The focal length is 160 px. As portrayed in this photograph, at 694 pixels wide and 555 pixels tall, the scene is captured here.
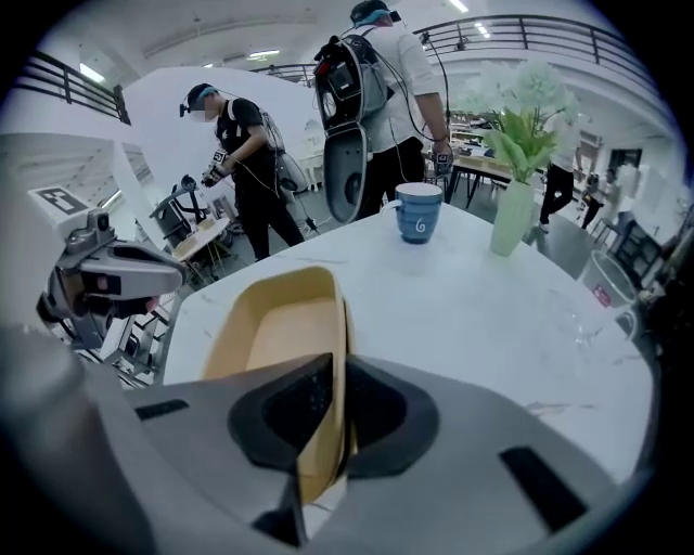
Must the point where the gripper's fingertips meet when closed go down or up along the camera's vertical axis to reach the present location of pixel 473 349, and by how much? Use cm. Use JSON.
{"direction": "down", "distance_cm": 2.4}

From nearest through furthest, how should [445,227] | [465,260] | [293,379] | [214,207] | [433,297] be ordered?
[293,379] < [433,297] < [465,260] < [445,227] < [214,207]

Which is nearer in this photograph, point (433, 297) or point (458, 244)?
point (433, 297)

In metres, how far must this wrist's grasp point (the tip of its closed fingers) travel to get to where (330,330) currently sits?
0.039

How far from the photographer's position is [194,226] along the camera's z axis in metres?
1.527

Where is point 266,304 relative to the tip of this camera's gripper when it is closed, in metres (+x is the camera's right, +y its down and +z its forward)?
(-0.072, -0.023, 0.066)

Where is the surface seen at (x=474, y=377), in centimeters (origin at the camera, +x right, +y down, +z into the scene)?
(13.3, 9.8, 11.6)

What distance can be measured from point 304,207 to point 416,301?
2.954 metres

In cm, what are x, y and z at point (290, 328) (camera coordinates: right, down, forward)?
(-4.7, 5.1, 15.5)

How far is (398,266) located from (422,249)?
0.202 feet

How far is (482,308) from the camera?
16.3cm

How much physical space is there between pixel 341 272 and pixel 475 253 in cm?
23.5

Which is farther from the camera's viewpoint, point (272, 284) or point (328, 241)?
point (328, 241)

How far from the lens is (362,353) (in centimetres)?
16.2

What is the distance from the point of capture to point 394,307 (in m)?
0.196

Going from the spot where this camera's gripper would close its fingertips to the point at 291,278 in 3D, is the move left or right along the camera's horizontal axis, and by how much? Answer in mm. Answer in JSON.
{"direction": "left", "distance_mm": 39}

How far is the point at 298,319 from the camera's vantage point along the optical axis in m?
0.158

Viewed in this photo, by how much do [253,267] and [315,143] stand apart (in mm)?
3712

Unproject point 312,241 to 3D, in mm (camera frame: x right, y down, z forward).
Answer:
(-53, -78, 346)

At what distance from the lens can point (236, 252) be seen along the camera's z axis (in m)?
2.085

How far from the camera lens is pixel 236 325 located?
15.2 centimetres

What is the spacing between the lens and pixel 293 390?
0.215ft

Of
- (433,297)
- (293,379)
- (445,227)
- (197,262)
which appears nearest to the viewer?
(293,379)

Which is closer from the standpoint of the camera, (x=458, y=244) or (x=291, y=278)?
(x=291, y=278)

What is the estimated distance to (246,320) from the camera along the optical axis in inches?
6.28

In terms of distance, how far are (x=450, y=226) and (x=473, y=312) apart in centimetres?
21.5

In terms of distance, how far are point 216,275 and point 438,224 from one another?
87.10 inches
